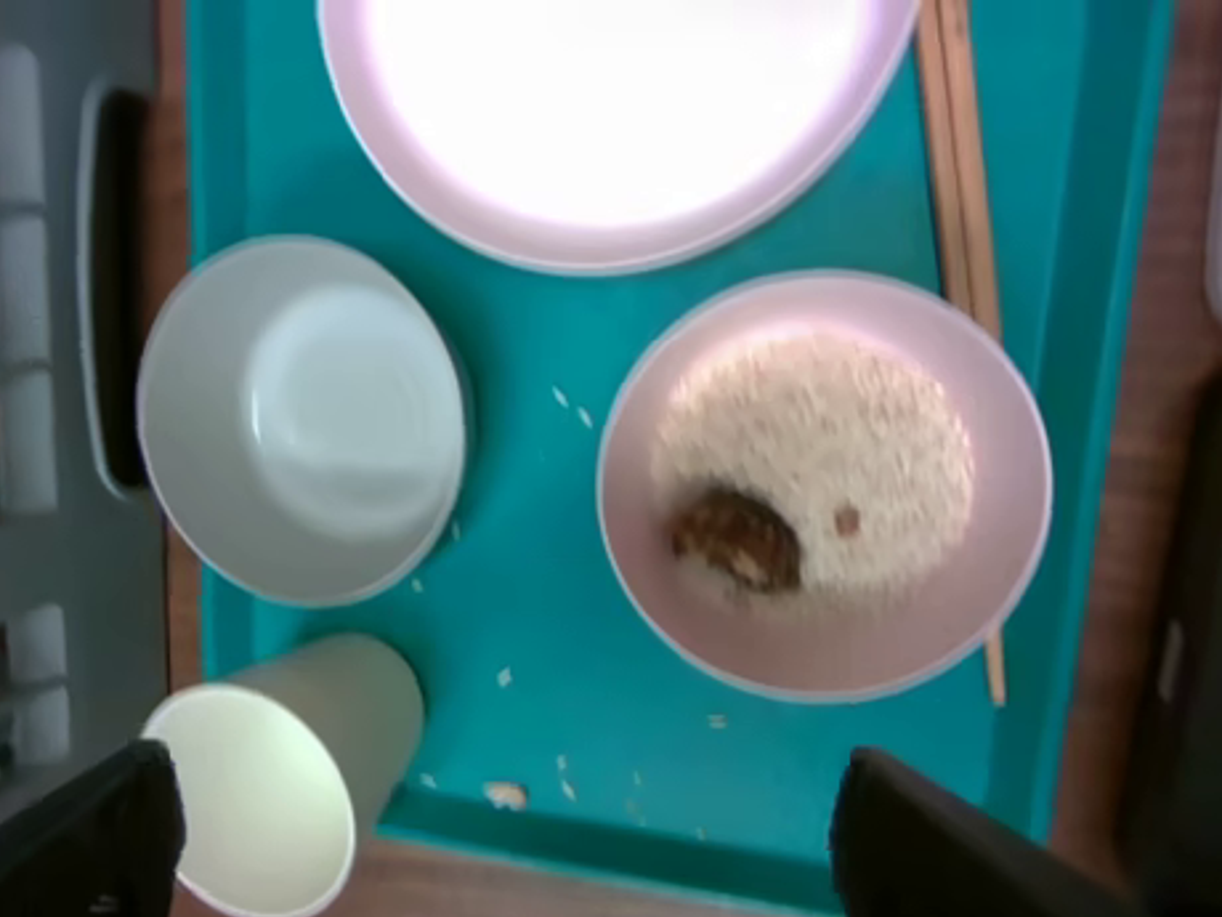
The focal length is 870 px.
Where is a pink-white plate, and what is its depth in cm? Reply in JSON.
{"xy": [596, 131], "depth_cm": 28.1}
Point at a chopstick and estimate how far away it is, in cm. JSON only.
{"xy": [962, 224], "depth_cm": 25.4}
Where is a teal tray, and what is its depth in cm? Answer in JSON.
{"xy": [697, 814], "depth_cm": 31.0}
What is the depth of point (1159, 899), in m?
0.261
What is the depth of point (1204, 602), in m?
0.241
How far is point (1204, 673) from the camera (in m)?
0.241
